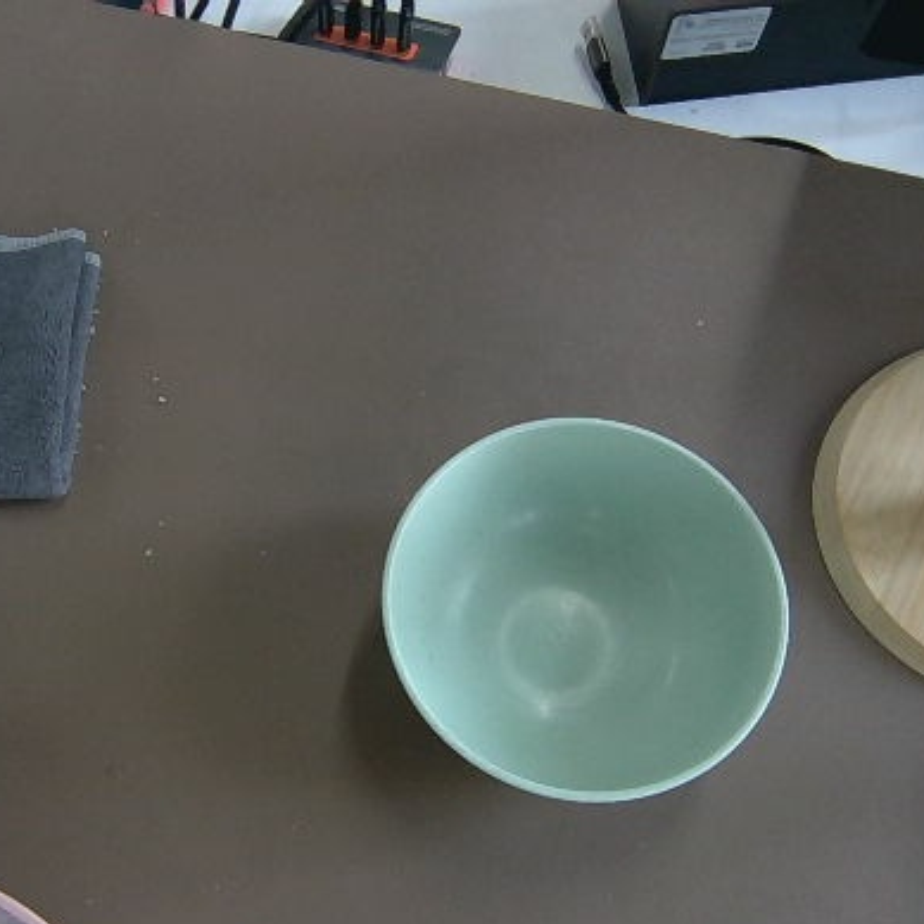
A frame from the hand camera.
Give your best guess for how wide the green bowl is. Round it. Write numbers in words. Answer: thirteen centimetres
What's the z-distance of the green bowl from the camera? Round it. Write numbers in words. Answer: forty-two centimetres
